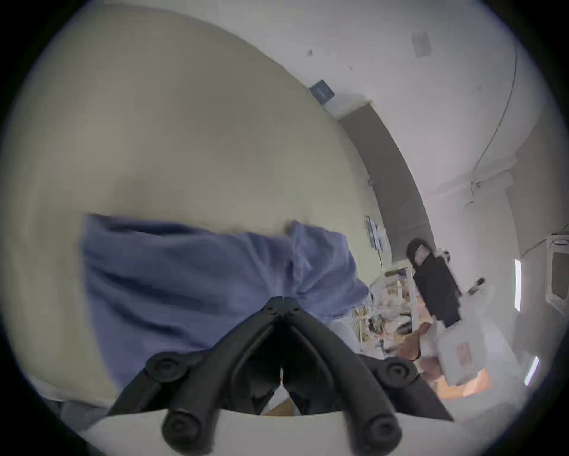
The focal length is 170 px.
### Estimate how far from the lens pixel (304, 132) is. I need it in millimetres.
Looks like 475 millimetres.

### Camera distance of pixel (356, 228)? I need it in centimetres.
The depth is 56.5 centimetres.

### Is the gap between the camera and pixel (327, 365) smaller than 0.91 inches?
No.

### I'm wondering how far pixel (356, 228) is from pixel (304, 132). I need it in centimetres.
Somewhere around 37.0 centimetres.

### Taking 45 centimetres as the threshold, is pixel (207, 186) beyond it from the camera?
No.

